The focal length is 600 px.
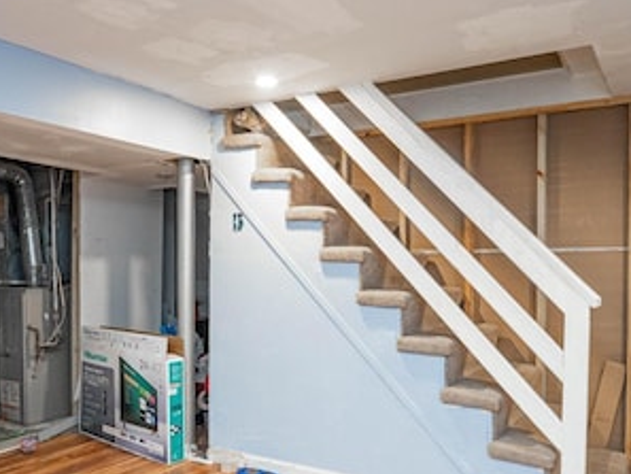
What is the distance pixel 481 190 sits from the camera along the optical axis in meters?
3.30

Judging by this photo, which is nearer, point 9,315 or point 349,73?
point 349,73

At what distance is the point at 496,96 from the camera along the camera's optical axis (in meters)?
3.99

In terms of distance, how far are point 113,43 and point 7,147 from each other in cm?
139

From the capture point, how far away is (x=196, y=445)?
427 centimetres

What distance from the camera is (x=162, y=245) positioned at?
19.5ft

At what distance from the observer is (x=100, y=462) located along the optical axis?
13.0ft

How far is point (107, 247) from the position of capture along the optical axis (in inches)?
208

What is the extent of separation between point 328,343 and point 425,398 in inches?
26.7

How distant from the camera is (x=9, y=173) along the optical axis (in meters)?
4.71

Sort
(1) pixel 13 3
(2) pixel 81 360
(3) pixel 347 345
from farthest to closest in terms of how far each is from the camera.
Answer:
1. (2) pixel 81 360
2. (3) pixel 347 345
3. (1) pixel 13 3

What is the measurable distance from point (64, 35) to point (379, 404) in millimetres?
2500

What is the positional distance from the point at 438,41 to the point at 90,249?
3528 mm

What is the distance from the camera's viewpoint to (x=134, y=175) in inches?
193

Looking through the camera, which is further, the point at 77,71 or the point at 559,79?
the point at 559,79

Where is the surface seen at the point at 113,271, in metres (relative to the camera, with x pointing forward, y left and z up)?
(5.34, 1.84, -0.33)

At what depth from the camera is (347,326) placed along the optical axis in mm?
3505

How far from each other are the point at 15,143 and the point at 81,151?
1.27 ft

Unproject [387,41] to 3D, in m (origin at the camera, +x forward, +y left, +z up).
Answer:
(2.91, -0.33, 0.90)

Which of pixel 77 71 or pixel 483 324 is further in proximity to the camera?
pixel 483 324

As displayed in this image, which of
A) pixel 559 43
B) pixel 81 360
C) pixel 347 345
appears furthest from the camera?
pixel 81 360

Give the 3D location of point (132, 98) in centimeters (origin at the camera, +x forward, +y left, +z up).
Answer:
(355, 108, 80)

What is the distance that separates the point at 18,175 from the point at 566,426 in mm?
4305
